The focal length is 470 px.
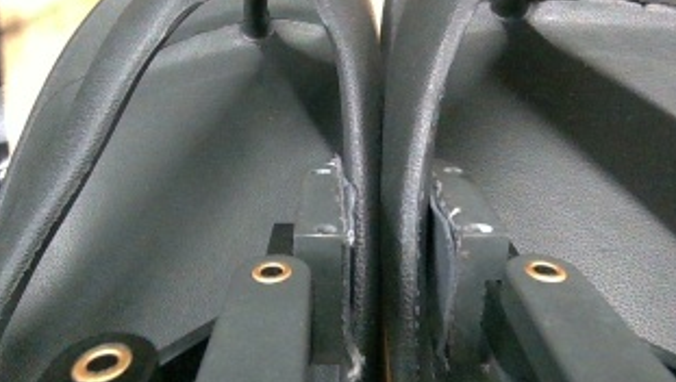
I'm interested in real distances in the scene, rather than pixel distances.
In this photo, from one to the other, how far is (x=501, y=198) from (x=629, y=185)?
0.04m

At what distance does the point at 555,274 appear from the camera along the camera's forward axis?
0.07 m

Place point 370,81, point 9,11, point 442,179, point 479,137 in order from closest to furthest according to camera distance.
point 442,179, point 370,81, point 479,137, point 9,11

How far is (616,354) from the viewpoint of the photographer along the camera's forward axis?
0.06m

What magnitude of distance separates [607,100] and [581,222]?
55 millimetres

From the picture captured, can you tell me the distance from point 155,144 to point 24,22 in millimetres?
223

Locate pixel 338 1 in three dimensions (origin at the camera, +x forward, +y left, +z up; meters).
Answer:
(0.127, 0.000, 0.052)

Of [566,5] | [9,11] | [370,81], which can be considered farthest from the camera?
[9,11]

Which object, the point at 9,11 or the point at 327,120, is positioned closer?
the point at 327,120

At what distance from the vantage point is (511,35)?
18.1 centimetres

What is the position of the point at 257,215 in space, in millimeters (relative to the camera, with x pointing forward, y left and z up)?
(165, 28, -9)

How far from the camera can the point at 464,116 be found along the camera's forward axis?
16.7 cm

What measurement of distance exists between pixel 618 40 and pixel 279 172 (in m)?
0.14

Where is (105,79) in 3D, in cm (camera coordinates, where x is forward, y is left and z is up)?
(11.3, 5.6, 2.7)

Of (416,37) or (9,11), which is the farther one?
(9,11)

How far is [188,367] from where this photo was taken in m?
0.07

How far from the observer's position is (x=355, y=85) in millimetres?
112

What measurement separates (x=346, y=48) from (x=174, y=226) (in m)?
0.09

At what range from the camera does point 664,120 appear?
16.3 centimetres

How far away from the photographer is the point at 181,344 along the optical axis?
68 mm

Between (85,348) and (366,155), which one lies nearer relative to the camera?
(85,348)

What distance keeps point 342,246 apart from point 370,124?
0.04 meters

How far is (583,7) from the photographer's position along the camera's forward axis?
183 mm
